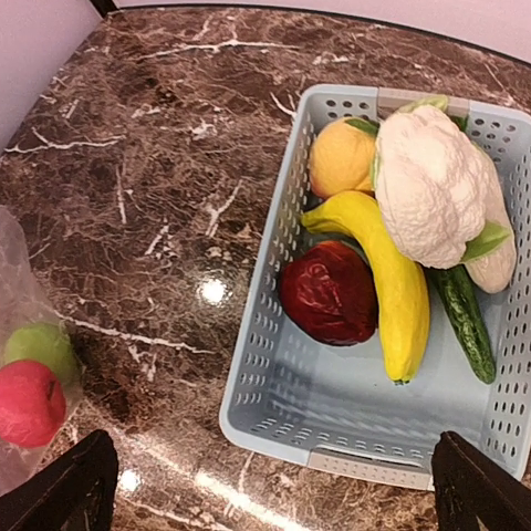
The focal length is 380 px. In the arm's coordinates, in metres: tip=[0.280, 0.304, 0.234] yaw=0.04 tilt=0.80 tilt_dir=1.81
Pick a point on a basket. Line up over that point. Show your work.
Basket: at (312, 404)
Going straight down, the gripper lands at: (329, 412)
Gap right in the image ≈ -0.014 m
Gap up in the image ≈ 0.007 m
Image right, in the arm's axes = (cos(yaw), sin(yaw)) = (cos(0.04), sin(0.04)) = (0.999, 0.040)
Image up, in the arm's axes = (-sin(yaw), cos(yaw)) = (-0.040, 0.999)
Move = gap right × image right + gap up × image up = -0.014 × (0.999, 0.040) + 0.007 × (-0.040, 0.999) = (-0.014, 0.006) m
Target = tip + move = (0.280, 0.304) + (-0.014, 0.006) = (0.266, 0.310) m
Distance to move = √((-0.014)² + 0.006²) = 0.015 m
Lined up before moving (within 0.02 m)? 0.015 < 0.02, so yes
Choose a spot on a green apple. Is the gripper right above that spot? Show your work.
Green apple: at (39, 342)
Going straight down, the gripper lands at: (329, 412)
Gap right in the image ≈ -0.268 m
Gap up in the image ≈ 0.053 m
Image right, in the arm's axes = (cos(yaw), sin(yaw)) = (cos(0.04), sin(0.04)) = (0.999, 0.040)
Image up, in the arm's axes = (-sin(yaw), cos(yaw)) = (-0.040, 0.999)
Move = gap right × image right + gap up × image up = -0.268 × (0.999, 0.040) + 0.053 × (-0.040, 0.999) = (-0.270, 0.042) m
Target = tip + move = (0.280, 0.304) + (-0.270, 0.042) = (0.010, 0.346) m
Distance to move = √((-0.270)² + 0.042²) = 0.273 m
Lined up (within 0.02 m)? 0.273 ≥ 0.02, so no
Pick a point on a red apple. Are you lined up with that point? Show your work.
Red apple: at (24, 401)
Going straight down, the gripper lands at: (329, 412)
Gap right in the image ≈ -0.226 m
Gap up in the image ≈ -0.002 m
Image right, in the arm's axes = (cos(yaw), sin(yaw)) = (cos(0.04), sin(0.04)) = (0.999, 0.040)
Image up, in the arm's axes = (-sin(yaw), cos(yaw)) = (-0.040, 0.999)
Move = gap right × image right + gap up × image up = -0.226 × (0.999, 0.040) + (-0.002) × (-0.040, 0.999) = (-0.226, -0.011) m
Target = tip + move = (0.280, 0.304) + (-0.226, -0.011) = (0.054, 0.293) m
Distance to move = √((-0.226)² + (-0.011)²) = 0.226 m
Lined up (within 0.02 m)? 0.226 ≥ 0.02, so no
